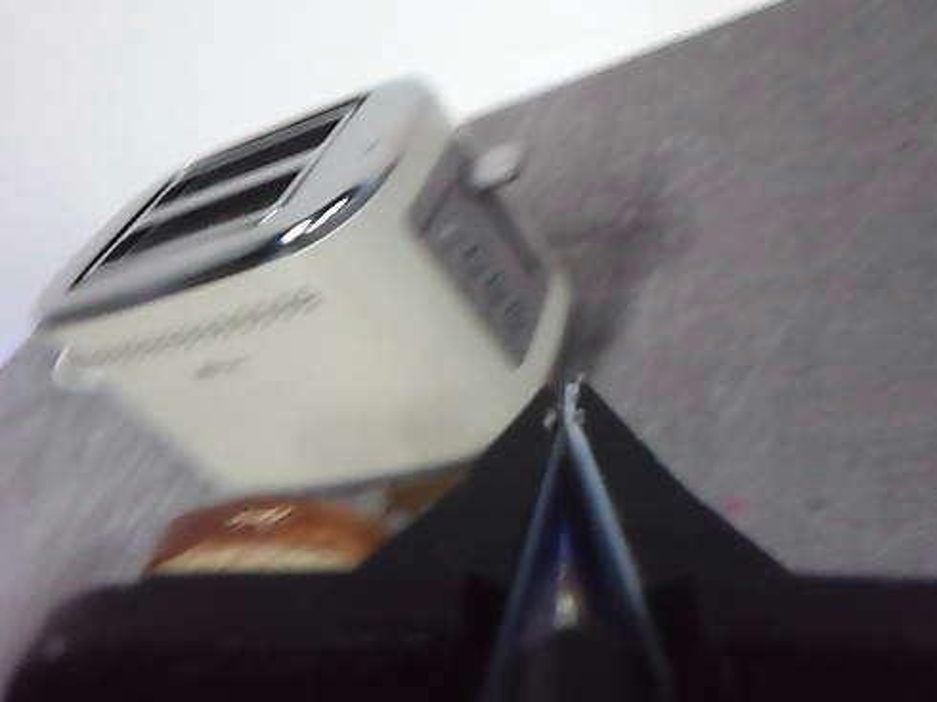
So is the button near (498, 167) left of the fingers, or right of them?

Left.

How far does the hand have to reach forward to get level with the button near (498, 167)?

31.8 cm.

